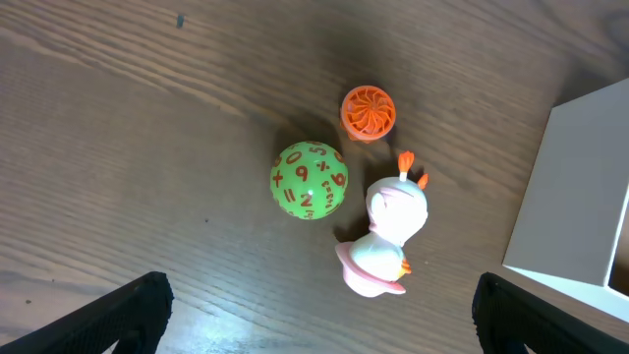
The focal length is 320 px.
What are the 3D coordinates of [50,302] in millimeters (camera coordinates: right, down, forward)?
(-225, 106, 268)

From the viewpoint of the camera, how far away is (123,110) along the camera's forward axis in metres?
0.29

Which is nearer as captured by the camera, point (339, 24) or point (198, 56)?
point (198, 56)

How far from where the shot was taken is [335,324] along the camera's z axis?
29.4 cm

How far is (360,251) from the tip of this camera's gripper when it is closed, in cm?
17.6

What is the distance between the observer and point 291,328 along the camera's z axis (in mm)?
289

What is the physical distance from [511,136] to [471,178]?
0.07 meters

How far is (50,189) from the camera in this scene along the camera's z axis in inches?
10.97

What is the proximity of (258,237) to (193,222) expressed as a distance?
0.06 meters

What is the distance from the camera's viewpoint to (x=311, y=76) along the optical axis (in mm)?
321

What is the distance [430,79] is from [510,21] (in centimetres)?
12.5

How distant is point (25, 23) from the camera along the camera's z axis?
0.29 meters

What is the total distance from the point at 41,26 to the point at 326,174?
30.3cm

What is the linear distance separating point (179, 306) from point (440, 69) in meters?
0.35

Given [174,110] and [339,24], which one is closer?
[174,110]

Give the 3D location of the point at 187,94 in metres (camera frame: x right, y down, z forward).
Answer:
(-0.123, -0.079, 0.304)

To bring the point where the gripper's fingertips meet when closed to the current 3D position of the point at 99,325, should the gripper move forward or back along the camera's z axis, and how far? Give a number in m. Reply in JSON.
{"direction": "back", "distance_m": 0.025}

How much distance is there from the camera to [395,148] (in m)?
0.32

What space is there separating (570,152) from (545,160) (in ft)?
0.09

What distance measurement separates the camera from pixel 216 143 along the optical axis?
0.989ft

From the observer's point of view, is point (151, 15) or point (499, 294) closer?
point (499, 294)

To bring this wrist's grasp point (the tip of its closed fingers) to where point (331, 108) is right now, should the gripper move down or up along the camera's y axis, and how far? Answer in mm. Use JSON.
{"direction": "up", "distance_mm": 102}

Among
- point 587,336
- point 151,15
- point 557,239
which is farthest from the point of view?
point 151,15

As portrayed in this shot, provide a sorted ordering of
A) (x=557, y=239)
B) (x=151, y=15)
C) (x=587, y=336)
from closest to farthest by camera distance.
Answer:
(x=587, y=336), (x=557, y=239), (x=151, y=15)

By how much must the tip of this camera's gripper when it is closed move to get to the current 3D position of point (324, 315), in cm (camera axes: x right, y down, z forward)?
(0.9, 9.3, 19.9)

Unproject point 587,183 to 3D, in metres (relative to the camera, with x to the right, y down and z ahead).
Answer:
(0.224, 0.005, 0.261)

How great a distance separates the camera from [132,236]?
28.2 cm
